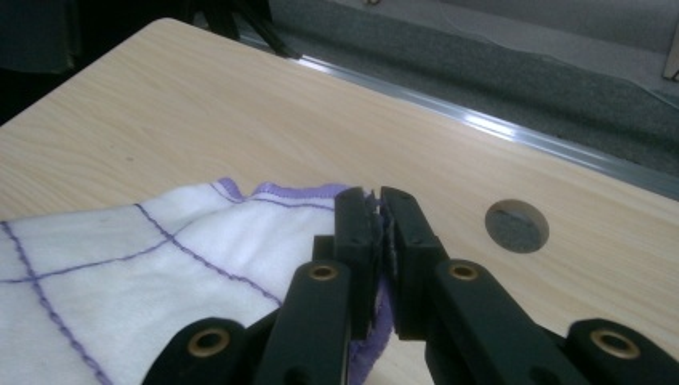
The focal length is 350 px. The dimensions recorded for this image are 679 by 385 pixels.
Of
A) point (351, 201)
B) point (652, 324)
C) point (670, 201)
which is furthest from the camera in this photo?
point (670, 201)

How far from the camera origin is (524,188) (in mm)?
302

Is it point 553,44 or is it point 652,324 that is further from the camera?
point 553,44

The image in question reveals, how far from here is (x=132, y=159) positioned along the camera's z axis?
1.198 feet

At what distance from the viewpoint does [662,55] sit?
4.077ft

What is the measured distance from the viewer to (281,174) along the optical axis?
335 mm

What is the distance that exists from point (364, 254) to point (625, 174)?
1.241m

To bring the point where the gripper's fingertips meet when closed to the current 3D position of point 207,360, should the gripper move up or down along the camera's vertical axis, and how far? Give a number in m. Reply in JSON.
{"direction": "down", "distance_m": 0.018}

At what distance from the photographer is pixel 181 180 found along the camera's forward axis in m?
0.343

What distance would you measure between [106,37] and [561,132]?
147.8cm

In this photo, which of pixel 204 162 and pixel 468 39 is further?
pixel 468 39

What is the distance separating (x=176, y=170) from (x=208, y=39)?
22.2 centimetres

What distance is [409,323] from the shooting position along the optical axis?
0.246ft

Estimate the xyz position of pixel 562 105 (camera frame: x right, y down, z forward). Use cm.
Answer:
(75.8, -29.5, 117.0)

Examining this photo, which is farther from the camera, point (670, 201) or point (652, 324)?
point (670, 201)

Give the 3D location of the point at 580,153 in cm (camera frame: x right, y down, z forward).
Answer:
(73.9, -12.0, 105.7)

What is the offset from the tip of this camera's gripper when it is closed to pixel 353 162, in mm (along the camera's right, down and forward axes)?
(5, -35, 223)

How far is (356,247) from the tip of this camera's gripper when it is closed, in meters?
0.039

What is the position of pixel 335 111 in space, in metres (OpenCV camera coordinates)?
(-0.003, -0.087, 0.374)

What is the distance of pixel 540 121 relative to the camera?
3.755 ft

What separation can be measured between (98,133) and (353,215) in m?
0.418

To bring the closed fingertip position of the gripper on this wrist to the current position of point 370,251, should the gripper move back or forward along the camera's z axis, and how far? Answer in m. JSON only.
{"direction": "back", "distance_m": 0.037}

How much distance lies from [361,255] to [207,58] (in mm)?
452

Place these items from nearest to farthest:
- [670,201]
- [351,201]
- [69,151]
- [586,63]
1. [351,201]
2. [670,201]
3. [69,151]
4. [586,63]

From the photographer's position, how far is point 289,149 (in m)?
0.351

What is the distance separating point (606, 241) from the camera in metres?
0.270

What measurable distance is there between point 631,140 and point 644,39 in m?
0.530
